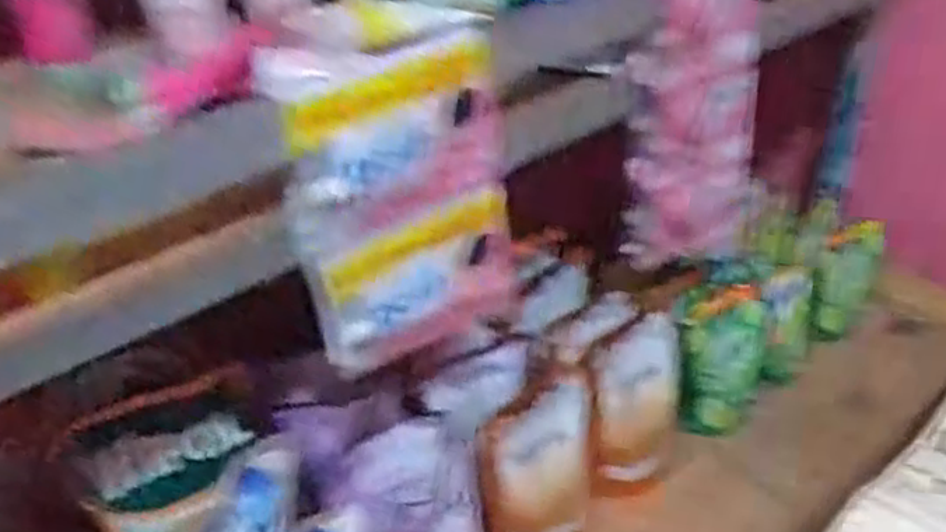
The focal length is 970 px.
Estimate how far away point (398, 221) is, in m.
0.592
